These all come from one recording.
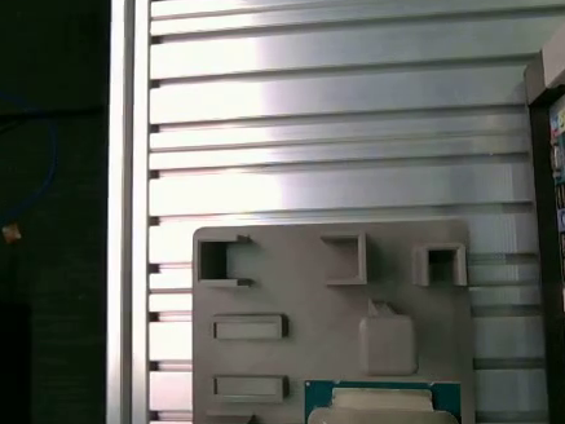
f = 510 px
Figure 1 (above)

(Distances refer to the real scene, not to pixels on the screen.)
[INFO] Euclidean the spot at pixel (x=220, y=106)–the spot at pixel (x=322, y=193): 11.2 cm.
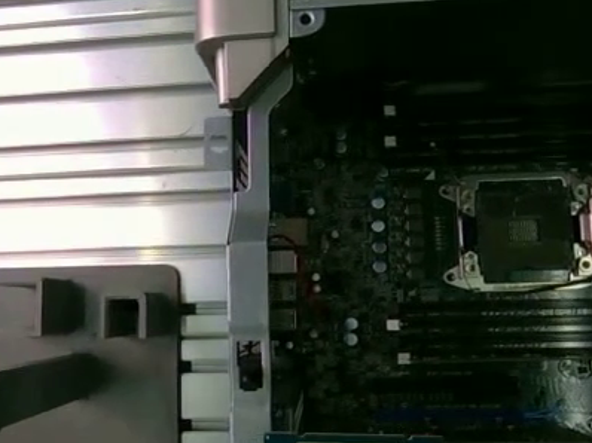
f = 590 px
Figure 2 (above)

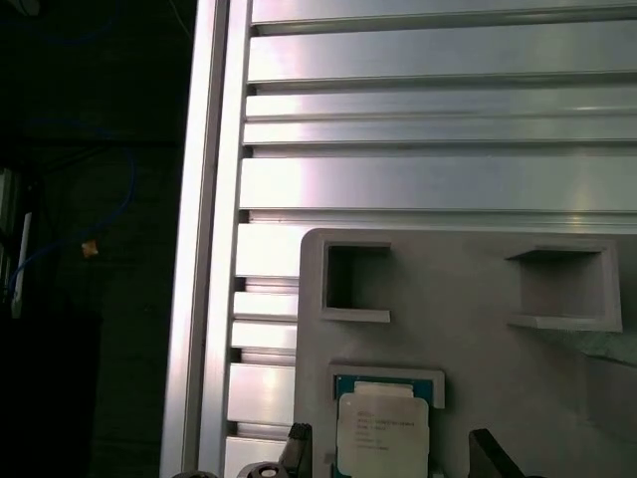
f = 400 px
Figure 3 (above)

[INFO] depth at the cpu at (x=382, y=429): 19.4 cm.
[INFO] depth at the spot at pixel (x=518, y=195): 21.8 cm.
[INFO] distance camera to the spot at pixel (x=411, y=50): 22.7 cm.
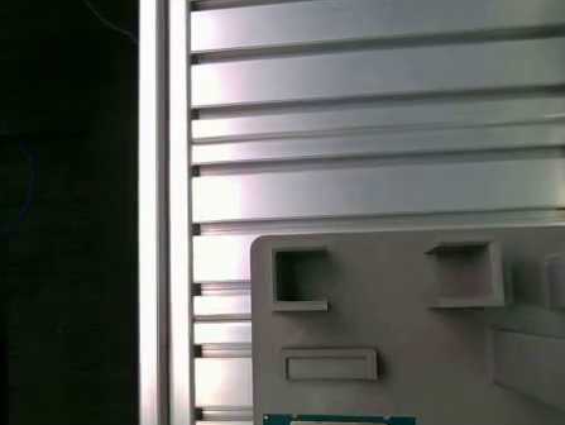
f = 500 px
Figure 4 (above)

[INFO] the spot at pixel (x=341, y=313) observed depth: 31.0 cm.
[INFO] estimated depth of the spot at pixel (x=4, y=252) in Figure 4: 128.0 cm.
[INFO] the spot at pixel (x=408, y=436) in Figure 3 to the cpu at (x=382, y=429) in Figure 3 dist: 1.3 cm.
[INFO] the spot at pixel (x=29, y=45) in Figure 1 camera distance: 148.1 cm.
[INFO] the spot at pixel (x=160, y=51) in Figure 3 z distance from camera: 115.7 cm.
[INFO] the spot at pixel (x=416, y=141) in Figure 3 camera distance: 22.2 cm.
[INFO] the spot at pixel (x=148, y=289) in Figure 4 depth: 32.0 cm.
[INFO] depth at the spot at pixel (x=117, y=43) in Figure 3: 116.7 cm.
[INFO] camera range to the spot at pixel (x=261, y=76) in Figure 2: 25.3 cm.
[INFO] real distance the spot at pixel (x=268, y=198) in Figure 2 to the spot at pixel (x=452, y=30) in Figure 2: 11.8 cm.
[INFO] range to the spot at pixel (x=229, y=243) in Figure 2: 23.8 cm.
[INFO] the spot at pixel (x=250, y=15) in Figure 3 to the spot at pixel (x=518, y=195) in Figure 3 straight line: 19.0 cm.
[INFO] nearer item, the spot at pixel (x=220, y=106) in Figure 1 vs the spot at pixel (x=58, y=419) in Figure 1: The spot at pixel (x=220, y=106) in Figure 1.
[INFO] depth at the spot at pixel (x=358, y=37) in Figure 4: 34.5 cm.
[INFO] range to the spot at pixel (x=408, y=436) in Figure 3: 19.4 cm.
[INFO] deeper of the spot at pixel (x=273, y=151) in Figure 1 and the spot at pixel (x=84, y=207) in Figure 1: The spot at pixel (x=84, y=207) in Figure 1.
